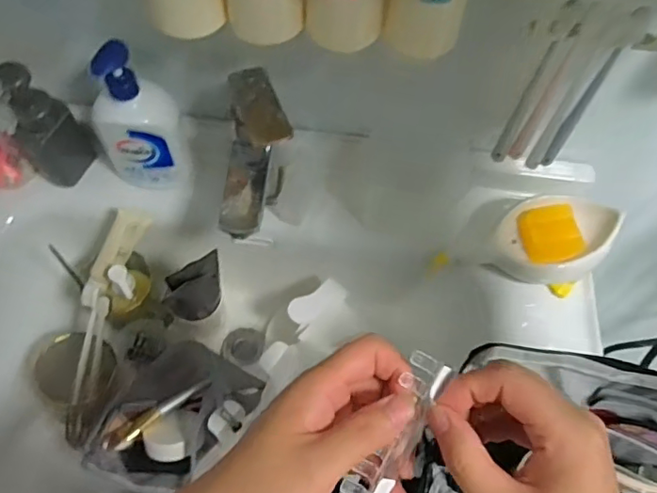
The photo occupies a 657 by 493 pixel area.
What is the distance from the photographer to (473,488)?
0.235 m

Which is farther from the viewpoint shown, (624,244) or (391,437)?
(624,244)

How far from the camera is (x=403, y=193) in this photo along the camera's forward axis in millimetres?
643

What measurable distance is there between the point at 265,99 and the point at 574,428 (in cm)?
39.1

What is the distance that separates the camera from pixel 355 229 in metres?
0.655

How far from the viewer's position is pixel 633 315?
3.401 feet

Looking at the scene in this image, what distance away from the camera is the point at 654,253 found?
2.951 feet

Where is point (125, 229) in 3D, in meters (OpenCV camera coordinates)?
(-0.231, -0.020, 0.623)

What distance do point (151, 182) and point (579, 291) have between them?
51.1 cm

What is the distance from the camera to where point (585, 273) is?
620 mm

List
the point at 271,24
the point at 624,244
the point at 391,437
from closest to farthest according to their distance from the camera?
the point at 391,437 < the point at 271,24 < the point at 624,244

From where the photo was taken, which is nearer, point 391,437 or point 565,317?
point 391,437

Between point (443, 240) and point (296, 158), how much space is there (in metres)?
0.206

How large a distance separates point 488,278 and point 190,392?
37.1 cm

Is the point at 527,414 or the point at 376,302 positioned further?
the point at 376,302

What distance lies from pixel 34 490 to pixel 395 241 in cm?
52.1

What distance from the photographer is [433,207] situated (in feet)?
2.149

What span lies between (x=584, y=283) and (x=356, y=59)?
14.04 inches

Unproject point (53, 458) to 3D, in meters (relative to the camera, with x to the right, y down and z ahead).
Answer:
(-0.335, 0.258, 0.667)

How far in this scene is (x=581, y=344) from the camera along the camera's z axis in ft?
1.980

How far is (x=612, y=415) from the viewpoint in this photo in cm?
41.3

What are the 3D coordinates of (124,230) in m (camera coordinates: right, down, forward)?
(-0.232, -0.018, 0.623)

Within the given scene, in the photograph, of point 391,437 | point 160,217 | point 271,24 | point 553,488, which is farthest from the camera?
point 160,217
